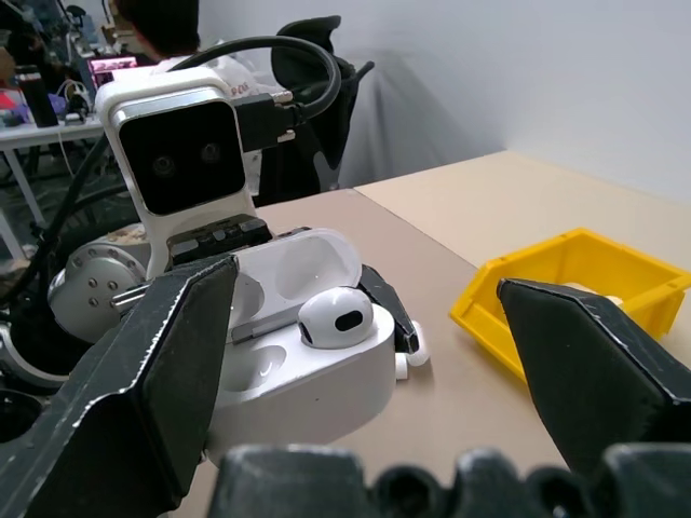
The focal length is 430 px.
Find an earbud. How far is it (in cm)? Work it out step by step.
Location: (335, 321)
Opposite edges: (298, 318), (373, 318)
Size in pixels = 373 - 298 = 75 px
Actual size ~ 1.9 cm
Depth = focal length * actual size / size in pixels = 430 * 1.9 / 75 = 10.9 cm
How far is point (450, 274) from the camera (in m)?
0.507
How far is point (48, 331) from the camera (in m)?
0.248
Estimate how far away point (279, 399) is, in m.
0.101
